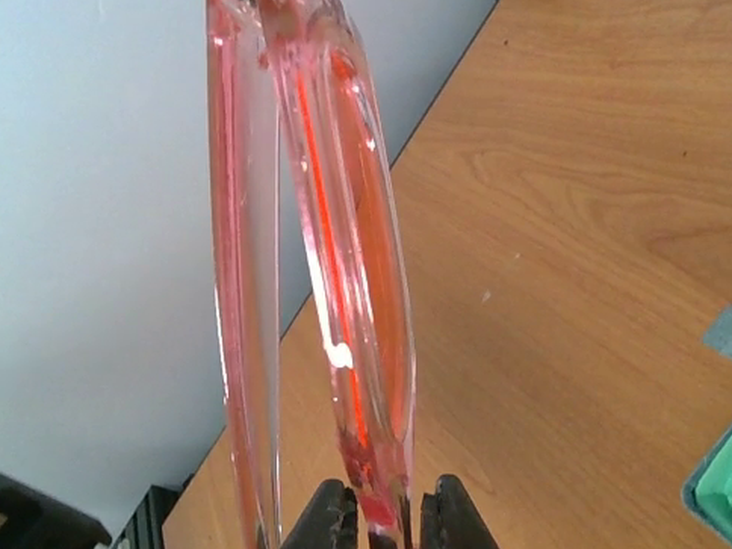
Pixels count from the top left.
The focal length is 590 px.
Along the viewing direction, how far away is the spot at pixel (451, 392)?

39.5 cm.

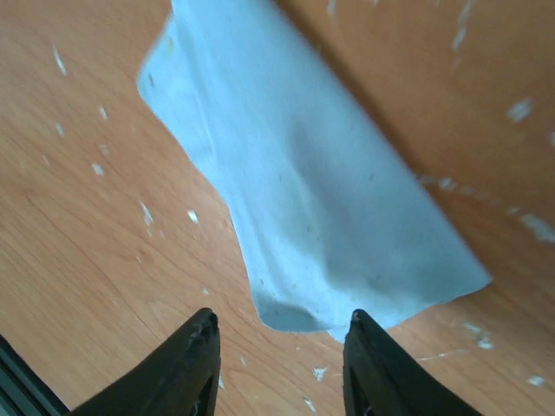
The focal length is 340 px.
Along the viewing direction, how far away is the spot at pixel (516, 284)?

9.7 cm.

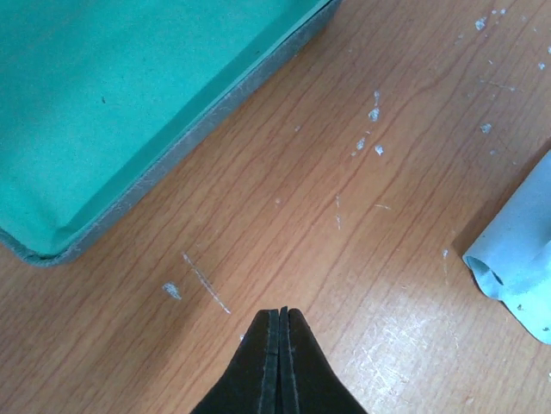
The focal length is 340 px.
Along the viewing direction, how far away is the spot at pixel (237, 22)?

14.6 cm.

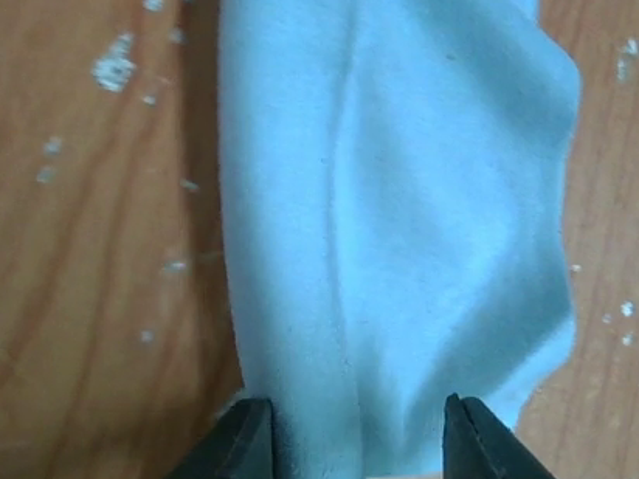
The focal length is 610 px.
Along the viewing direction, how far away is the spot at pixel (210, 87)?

9.6 cm.

